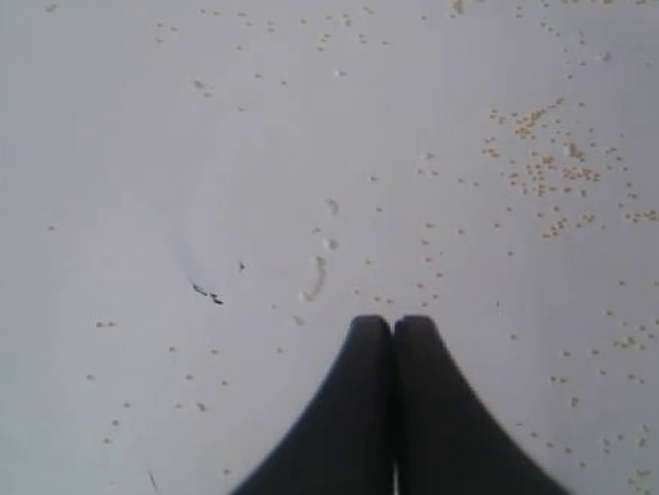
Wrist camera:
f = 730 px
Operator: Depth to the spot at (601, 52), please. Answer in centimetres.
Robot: About 30.9 cm
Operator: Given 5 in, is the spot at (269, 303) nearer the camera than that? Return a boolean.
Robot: False
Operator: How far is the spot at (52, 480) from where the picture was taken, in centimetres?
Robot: About 29.2 cm
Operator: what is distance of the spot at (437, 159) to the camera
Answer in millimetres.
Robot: About 305 mm
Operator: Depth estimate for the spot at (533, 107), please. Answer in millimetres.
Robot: About 307 mm
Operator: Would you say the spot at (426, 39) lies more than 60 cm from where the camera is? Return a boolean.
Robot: False
